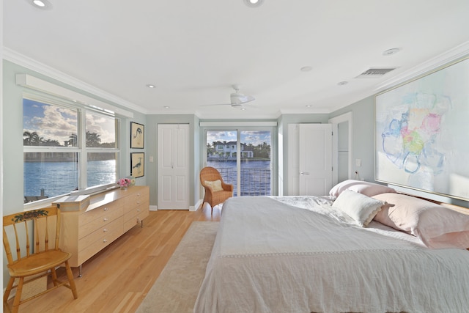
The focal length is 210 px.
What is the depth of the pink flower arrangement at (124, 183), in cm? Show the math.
Endpoints: (117, 184), (132, 182)
Actual size ≈ 25.6 cm
Size in pixels = √((132 − 117)² + (184 − 182)²) = 15 px
Distance from the camera = focal length × actual size / size in pixels = 210 × 25.6 / 15 = 358.4 cm
